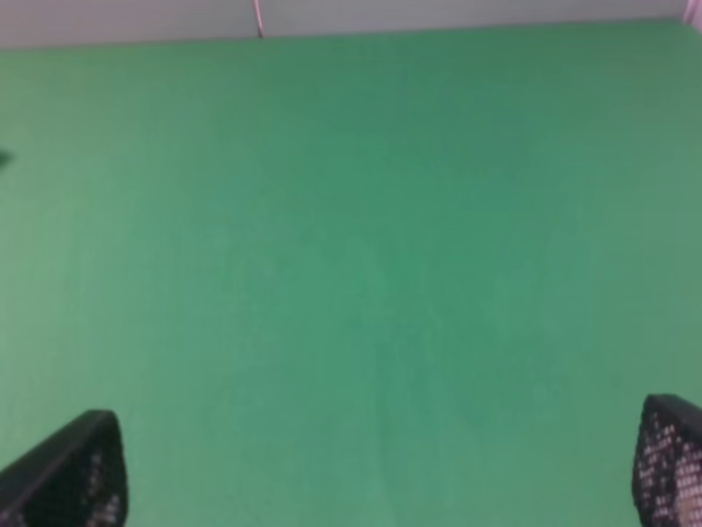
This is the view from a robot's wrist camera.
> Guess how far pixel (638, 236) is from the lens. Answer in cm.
47.7 cm
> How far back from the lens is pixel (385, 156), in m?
0.541 m
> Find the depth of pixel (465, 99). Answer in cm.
58.5 cm
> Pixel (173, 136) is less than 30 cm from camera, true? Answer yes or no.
No
